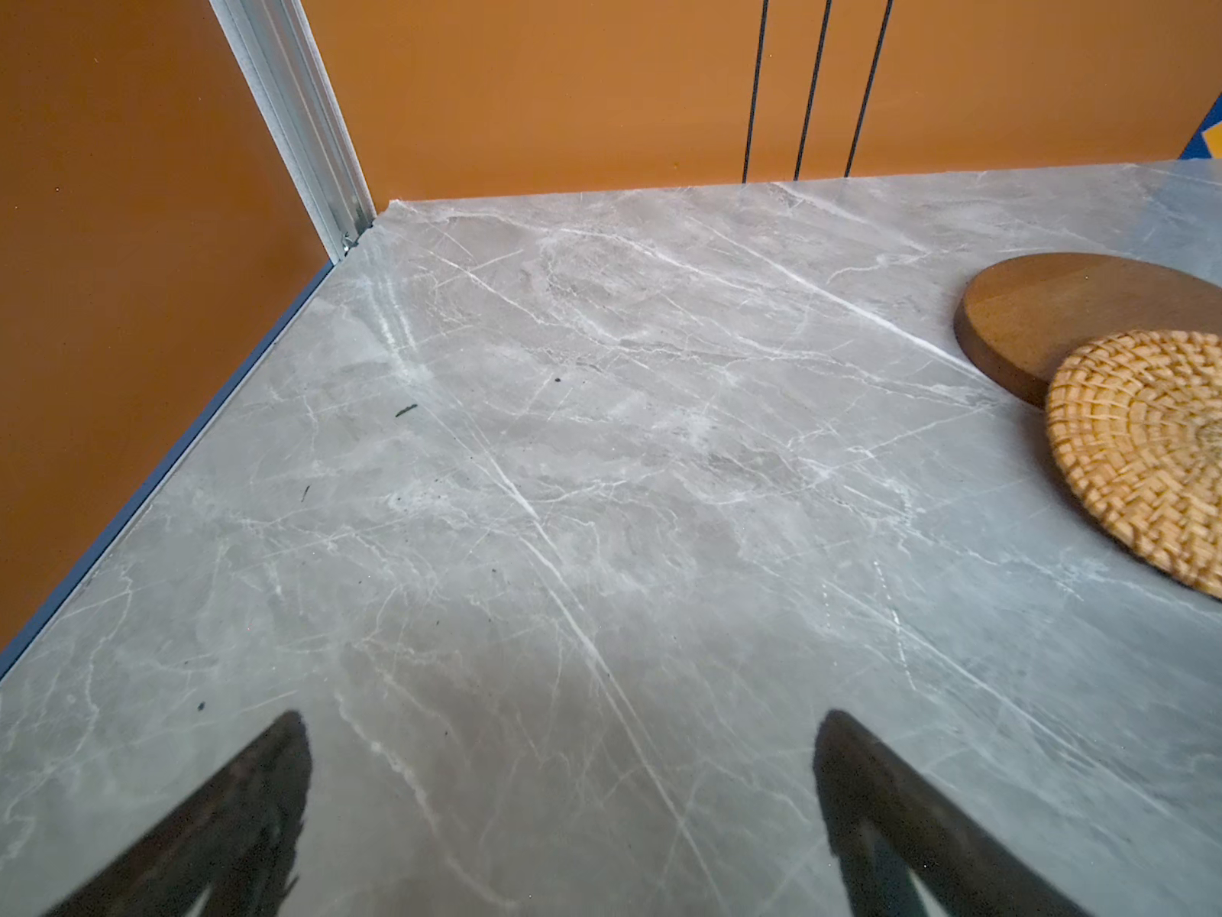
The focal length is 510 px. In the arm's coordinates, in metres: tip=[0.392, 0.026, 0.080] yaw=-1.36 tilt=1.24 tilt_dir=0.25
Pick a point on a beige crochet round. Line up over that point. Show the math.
Beige crochet round: pixel (1159, 441)
Where the gripper would land: (585, 828)
Offset right in the image ≈ 0.209 m
Offset up in the image ≈ 0.098 m
Image right, in the arm's axes = (cos(yaw), sin(yaw)) = (cos(-1.36), sin(-1.36)) = (0.209, -0.978)
Image up, in the arm's axes = (-sin(yaw), cos(yaw)) = (0.978, 0.209)
Move = offset right * image right + offset up * image up = 0.209 * (0.209, -0.978) + 0.098 * (0.978, 0.209) = (0.140, -0.184) m
Goal = tip + move = (0.392, 0.026) + (0.140, -0.184) = (0.532, -0.158) m
Distance to move = sqrt(0.140^2 + (-0.184)^2) = 0.231 m
Already lined up (within 0.02 m)? 0.231 >= 0.02, so no
